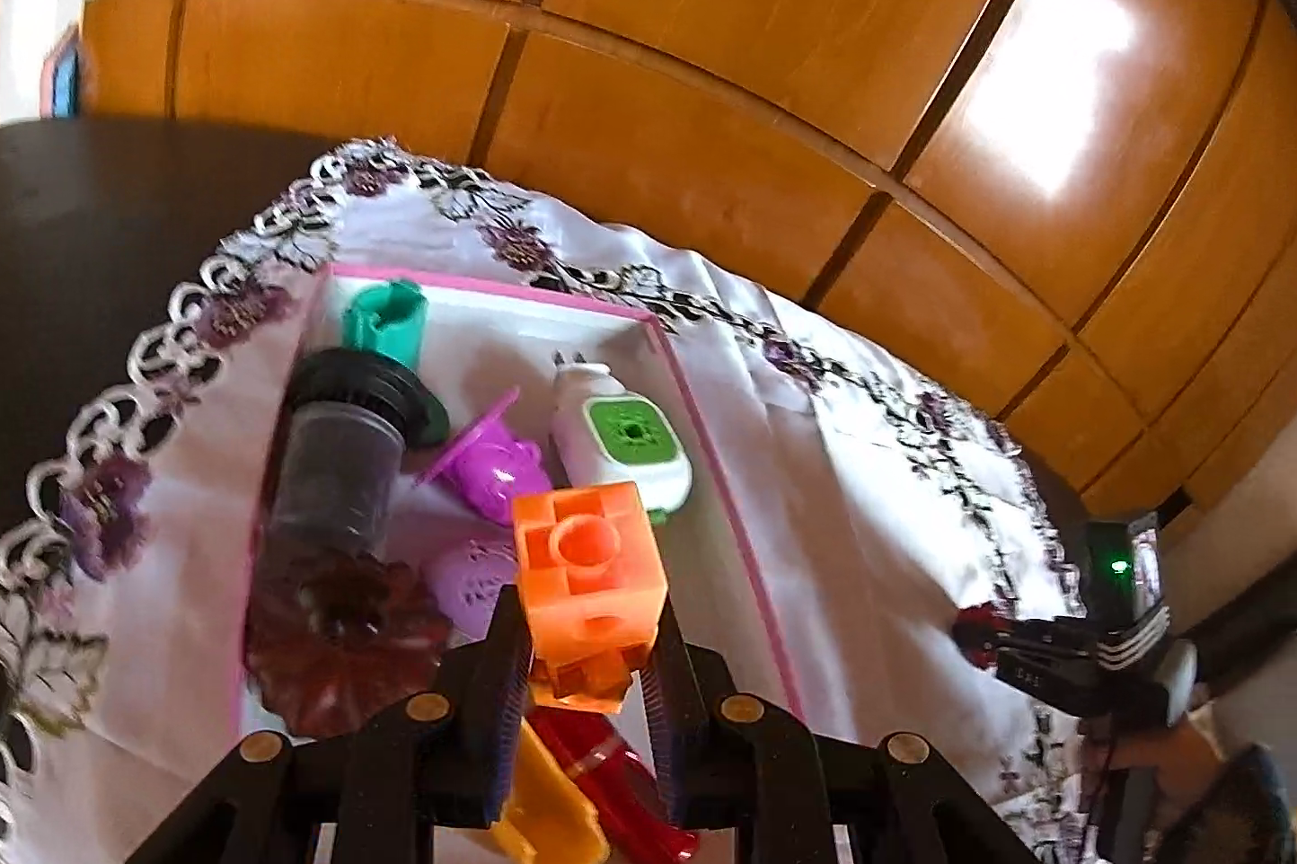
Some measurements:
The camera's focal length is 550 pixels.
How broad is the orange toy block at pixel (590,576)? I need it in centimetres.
2.3 cm

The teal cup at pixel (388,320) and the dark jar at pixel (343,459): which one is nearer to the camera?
The dark jar

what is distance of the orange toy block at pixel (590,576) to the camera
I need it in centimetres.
8.7 cm

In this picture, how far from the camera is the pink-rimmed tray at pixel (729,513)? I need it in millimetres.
238 mm

